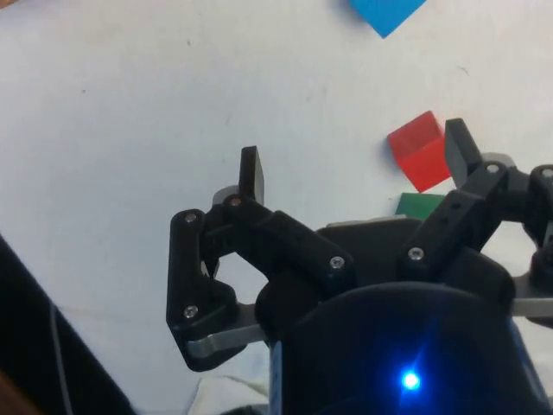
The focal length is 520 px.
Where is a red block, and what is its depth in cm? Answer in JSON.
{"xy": [417, 143], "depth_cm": 50.0}
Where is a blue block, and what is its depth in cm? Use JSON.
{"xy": [384, 15], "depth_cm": 41.0}
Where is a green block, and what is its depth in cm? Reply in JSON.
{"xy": [416, 205], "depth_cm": 57.8}
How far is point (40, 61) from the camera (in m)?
0.48
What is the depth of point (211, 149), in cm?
54.5
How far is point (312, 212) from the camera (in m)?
0.60
